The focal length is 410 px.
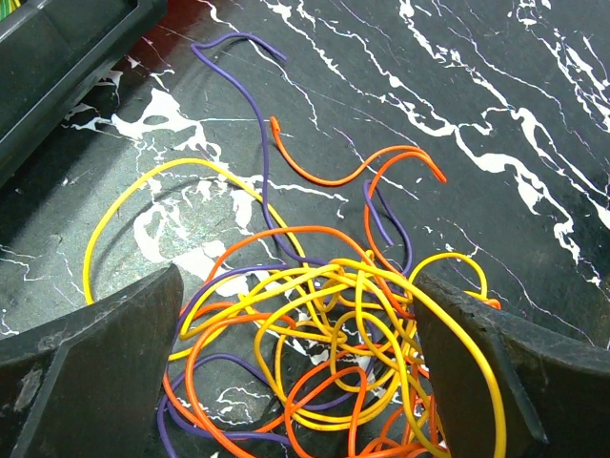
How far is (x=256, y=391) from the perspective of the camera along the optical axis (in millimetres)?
150

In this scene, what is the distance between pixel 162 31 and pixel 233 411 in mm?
163

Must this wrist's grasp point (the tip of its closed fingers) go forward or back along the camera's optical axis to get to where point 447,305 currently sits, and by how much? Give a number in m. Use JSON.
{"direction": "back", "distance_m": 0.035}

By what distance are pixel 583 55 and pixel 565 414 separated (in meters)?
0.32

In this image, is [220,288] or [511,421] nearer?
[511,421]

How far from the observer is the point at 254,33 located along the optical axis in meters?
0.20

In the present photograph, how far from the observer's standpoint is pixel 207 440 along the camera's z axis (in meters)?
0.14

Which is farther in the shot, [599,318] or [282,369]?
[599,318]

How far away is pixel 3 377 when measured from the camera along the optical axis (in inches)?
2.37

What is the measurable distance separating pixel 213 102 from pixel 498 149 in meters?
0.16

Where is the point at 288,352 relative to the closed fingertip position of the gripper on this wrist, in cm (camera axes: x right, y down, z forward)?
(-0.2, 2.8, 0.9)

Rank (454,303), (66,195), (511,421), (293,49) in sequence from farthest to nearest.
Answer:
(293,49) → (66,195) → (454,303) → (511,421)

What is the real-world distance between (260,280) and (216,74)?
0.314 feet

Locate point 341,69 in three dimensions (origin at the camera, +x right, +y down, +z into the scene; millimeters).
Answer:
(19, -82, 213)

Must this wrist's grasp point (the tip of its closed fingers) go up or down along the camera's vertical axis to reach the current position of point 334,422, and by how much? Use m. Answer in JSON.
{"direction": "down", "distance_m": 0.053}

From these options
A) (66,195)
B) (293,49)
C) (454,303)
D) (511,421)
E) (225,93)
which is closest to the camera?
(511,421)

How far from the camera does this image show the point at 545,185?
0.24 meters

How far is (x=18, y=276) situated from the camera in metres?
0.14

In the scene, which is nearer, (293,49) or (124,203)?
(124,203)

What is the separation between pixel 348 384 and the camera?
16.2cm

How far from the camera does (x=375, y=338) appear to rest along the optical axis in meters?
0.17

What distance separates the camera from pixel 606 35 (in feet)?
1.03

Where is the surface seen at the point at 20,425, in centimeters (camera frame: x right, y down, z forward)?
(-4.5, 3.1, 6.4)

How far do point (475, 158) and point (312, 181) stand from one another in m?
0.10

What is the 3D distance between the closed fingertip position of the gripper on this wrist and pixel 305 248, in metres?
0.03

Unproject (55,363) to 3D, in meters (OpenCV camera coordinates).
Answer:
(-0.045, 0.024, 0.073)

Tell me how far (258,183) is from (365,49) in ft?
0.34
